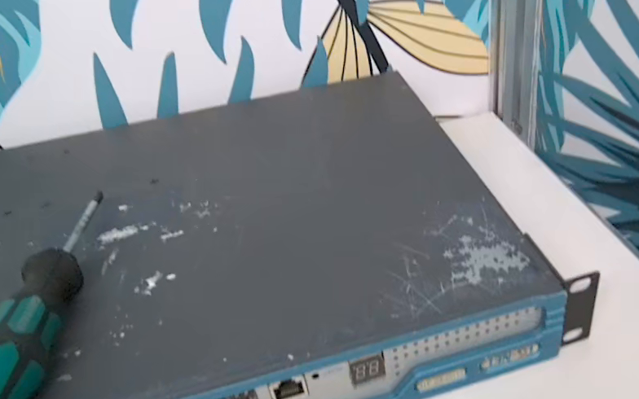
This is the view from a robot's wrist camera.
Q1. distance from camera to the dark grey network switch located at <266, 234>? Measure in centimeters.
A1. About 32 cm.

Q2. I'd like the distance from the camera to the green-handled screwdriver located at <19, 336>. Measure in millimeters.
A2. That's 245 mm.

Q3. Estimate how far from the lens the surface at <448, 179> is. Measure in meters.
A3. 0.33 m.

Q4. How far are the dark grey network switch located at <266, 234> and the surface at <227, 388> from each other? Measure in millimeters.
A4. About 100 mm.

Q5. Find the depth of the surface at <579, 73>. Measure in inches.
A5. Maybe 17 in.

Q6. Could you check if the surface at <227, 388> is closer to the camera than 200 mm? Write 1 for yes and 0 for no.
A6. 0

